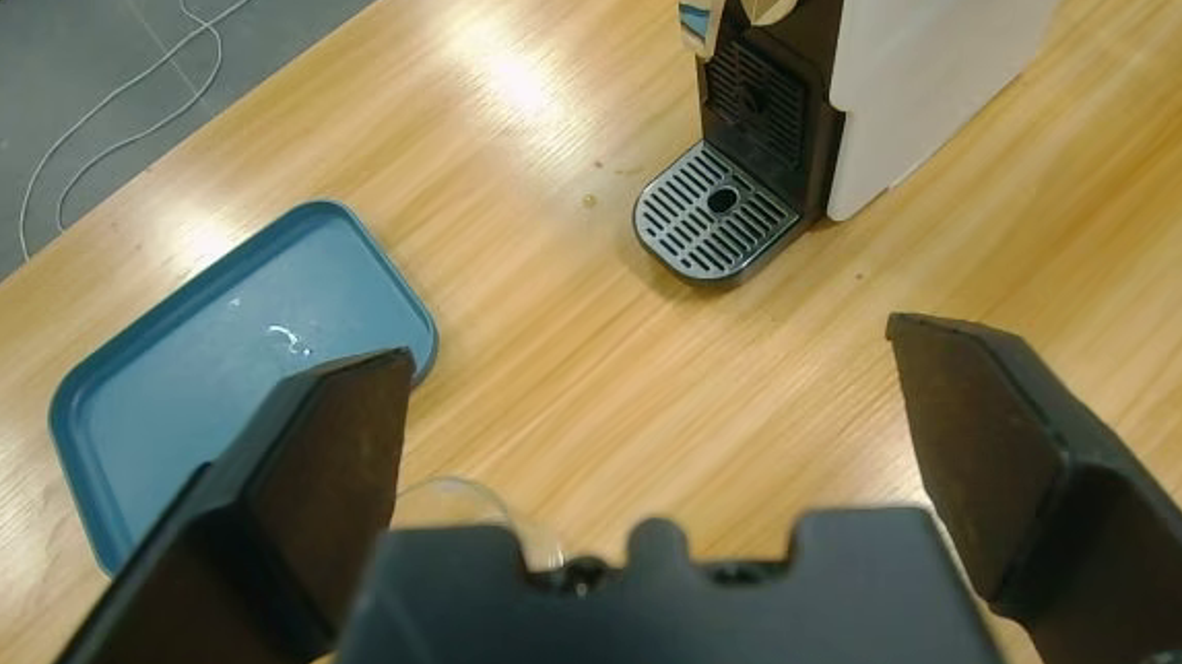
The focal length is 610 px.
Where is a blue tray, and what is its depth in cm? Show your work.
Pixel: (306, 291)
Edge pixels: (67, 476), (395, 270)
Apparent span = √((395 − 67)² + (476 − 270)²) = 387 px
True span ≈ 24.3 cm
Distance = focal length × true span ÷ apparent span = 610 × 24.3 ÷ 387 = 38.3 cm
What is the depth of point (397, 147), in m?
0.445
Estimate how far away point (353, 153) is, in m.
0.448
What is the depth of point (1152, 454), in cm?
30.7
